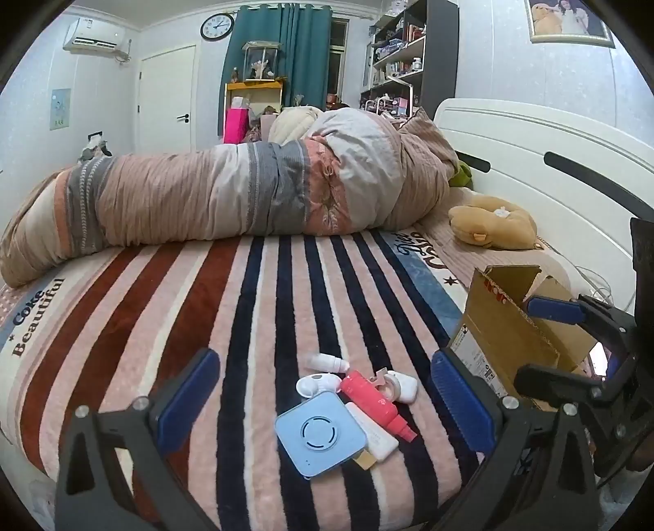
### What is the depth value of pixel (x=133, y=194)? Round it.
45 cm

### Camera distance of pixel (x=426, y=179)? Round it.
63 cm

### closer one? pixel (x=480, y=181) / pixel (x=190, y=309)
pixel (x=190, y=309)

### Depth to pixel (x=417, y=363), please. Round it.
35 cm

### Which is the far one, pixel (x=484, y=233) or pixel (x=336, y=340)?
pixel (x=484, y=233)

### Estimate, in the real 3D scene, the distance from pixel (x=417, y=363) to pixel (x=484, y=233). Round it.
39 cm

